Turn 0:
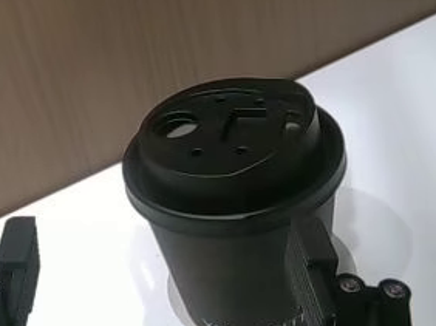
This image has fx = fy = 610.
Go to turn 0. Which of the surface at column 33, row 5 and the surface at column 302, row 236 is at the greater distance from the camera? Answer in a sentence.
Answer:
It would be the surface at column 33, row 5.
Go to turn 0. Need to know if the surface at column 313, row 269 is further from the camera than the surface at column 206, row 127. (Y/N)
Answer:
N
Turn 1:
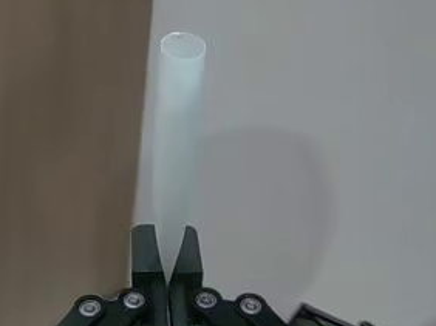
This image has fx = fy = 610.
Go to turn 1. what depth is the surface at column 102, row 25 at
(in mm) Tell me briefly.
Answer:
Estimated at 704 mm.
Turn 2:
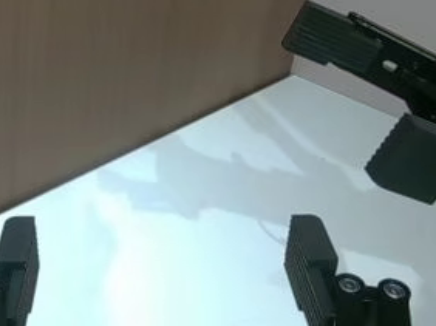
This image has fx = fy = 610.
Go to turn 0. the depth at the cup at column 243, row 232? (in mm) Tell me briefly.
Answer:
Maybe 213 mm.
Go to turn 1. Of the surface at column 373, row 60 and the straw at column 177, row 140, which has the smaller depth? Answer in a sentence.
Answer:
The nearer one is the straw at column 177, row 140.
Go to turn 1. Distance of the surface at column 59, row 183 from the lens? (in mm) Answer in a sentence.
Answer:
I'd estimate 681 mm.
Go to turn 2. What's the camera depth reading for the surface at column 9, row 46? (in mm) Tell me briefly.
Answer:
Approximately 409 mm.
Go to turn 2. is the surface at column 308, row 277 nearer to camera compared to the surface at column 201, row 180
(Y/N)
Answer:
Y
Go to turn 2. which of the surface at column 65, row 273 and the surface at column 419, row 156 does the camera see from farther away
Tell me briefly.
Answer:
Probably the surface at column 65, row 273.
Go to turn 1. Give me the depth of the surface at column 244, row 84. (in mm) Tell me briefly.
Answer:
About 782 mm.
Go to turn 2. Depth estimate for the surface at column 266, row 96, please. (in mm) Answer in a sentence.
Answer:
It's roughly 769 mm from the lens.
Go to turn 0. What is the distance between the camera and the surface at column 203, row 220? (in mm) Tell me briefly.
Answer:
About 211 mm from the camera.
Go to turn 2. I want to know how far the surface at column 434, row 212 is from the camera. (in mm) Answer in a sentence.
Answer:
The surface at column 434, row 212 sits about 629 mm away.
